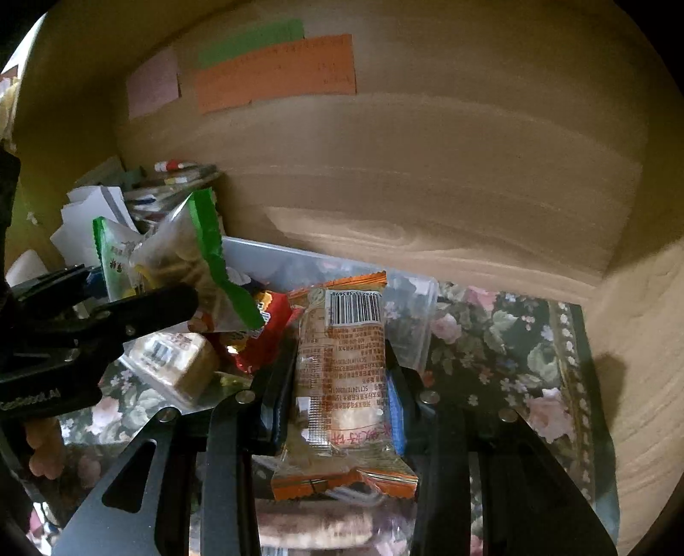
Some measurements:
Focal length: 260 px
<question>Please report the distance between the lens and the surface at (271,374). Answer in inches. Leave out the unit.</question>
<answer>4</answer>
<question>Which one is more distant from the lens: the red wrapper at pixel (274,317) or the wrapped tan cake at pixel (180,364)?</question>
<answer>red wrapper</answer>
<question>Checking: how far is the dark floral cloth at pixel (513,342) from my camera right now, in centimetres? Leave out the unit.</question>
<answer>22</answer>
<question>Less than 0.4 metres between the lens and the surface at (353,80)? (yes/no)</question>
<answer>yes</answer>
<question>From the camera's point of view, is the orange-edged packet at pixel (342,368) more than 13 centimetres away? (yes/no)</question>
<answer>no</answer>
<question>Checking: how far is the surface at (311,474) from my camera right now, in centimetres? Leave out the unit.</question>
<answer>7</answer>
